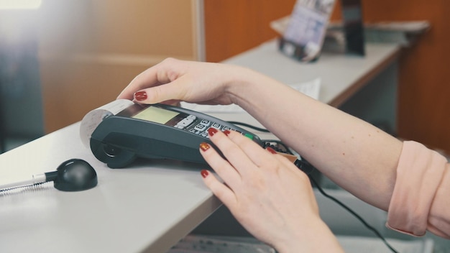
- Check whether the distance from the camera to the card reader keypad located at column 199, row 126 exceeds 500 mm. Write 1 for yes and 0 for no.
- 1
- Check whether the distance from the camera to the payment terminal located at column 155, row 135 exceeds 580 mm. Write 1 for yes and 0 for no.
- 1
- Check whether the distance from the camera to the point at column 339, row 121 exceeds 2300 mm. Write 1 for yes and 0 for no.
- 0
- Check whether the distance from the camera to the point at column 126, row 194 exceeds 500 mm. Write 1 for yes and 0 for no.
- 1
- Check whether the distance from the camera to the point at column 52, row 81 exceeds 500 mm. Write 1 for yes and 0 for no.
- 1
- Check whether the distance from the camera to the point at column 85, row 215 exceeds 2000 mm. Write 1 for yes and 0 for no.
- 0
